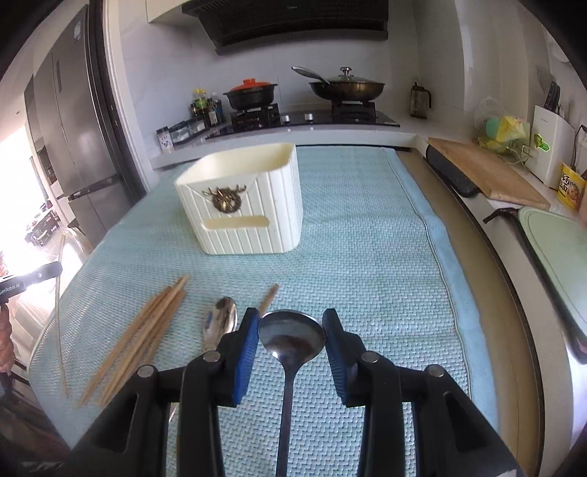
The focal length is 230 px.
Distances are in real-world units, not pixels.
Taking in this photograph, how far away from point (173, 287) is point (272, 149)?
0.838ft

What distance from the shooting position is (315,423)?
15.5cm

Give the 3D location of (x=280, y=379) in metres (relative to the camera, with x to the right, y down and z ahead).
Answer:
(-0.009, 0.119, 0.192)

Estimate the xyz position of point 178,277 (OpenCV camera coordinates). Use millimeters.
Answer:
(-168, 36, 310)

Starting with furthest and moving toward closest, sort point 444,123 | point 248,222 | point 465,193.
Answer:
point 444,123 → point 465,193 → point 248,222

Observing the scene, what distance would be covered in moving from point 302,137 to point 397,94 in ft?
2.451

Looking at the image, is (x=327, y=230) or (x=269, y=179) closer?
(x=269, y=179)

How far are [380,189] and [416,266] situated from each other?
0.217 m

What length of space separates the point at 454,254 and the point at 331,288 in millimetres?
200

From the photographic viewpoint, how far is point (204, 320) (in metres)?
0.252

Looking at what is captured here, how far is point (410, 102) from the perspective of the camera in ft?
2.869

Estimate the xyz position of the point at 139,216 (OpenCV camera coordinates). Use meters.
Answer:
(-0.394, -0.098, 0.492)

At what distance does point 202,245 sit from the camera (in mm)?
325

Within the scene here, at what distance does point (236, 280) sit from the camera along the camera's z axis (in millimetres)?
290

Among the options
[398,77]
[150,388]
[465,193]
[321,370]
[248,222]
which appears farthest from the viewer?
[398,77]

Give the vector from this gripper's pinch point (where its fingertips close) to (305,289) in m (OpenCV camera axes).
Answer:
(0.018, 0.006, 0.138)

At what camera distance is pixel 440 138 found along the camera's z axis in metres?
0.527

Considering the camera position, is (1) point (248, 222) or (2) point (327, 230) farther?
(2) point (327, 230)

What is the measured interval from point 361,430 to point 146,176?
1.026 m

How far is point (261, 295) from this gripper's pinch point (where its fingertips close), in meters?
0.143

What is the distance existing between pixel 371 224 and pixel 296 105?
3.427 feet

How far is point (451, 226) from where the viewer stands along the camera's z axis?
316 millimetres

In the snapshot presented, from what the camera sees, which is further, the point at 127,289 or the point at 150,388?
the point at 127,289

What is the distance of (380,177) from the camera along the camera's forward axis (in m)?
0.464

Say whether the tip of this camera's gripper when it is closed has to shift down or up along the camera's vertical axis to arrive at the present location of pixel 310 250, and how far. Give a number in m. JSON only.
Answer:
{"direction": "up", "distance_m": 0.041}

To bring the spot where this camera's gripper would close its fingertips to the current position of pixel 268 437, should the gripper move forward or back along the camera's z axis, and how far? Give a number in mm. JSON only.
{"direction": "forward", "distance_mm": 19}

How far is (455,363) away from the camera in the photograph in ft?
0.540
